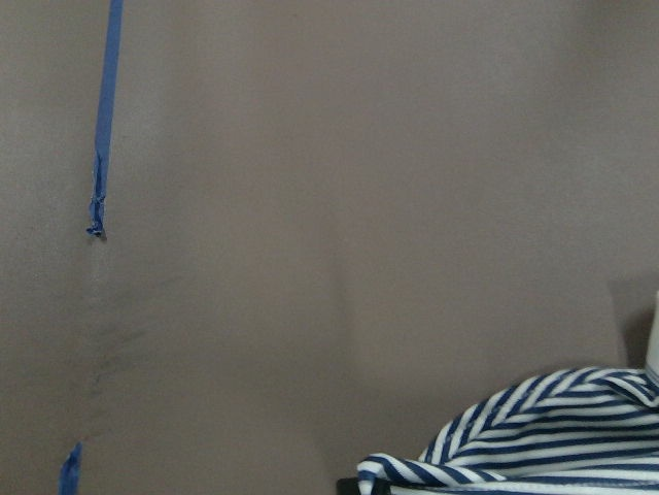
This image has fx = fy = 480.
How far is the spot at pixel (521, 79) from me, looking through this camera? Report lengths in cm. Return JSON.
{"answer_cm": 27.3}

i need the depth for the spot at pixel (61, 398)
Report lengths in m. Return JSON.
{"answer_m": 0.244}

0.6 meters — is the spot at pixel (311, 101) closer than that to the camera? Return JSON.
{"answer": true}

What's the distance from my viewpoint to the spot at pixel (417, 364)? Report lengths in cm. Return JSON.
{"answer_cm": 23.1}

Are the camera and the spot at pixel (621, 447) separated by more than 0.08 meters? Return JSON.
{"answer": true}

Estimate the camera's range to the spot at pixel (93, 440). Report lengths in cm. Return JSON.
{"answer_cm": 23.6}

